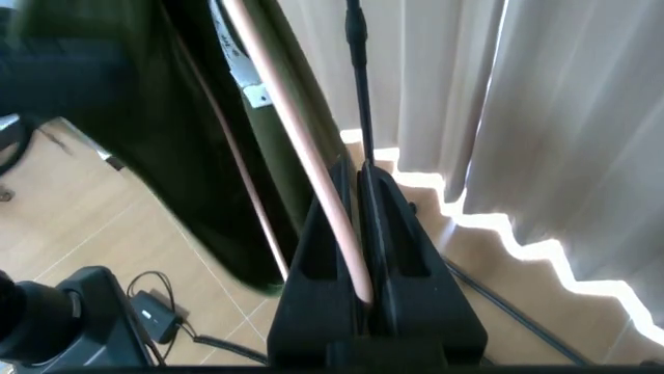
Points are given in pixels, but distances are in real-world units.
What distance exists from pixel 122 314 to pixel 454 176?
920 millimetres

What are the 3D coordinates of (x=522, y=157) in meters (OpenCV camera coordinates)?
(0.448, -0.074, 0.788)

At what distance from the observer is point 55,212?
5.496ft

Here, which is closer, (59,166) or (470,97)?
(470,97)

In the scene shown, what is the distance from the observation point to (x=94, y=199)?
64.84 inches

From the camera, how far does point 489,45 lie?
656 millimetres

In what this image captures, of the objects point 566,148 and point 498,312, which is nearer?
point 566,148

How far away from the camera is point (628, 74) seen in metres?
0.52

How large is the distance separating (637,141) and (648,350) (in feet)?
1.96

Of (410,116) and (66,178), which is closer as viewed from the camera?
(410,116)

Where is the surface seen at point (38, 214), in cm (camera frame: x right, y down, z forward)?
(-149.3, 13.0, 169.8)

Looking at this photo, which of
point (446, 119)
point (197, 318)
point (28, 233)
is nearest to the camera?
point (446, 119)

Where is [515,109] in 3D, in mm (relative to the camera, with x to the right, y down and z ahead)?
(378, -163, 690)

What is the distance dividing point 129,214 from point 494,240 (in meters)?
1.52

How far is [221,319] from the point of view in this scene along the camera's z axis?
1.17 meters

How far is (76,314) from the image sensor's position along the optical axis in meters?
0.42

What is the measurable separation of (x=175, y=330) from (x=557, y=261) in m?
1.25

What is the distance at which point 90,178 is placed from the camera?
1.75 metres

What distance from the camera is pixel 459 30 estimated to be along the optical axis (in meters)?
0.66

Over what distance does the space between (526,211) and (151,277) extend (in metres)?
1.34

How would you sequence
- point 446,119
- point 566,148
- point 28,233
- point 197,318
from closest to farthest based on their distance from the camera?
1. point 566,148
2. point 446,119
3. point 197,318
4. point 28,233

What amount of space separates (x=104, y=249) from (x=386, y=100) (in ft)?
4.46

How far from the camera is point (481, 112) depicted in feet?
2.60
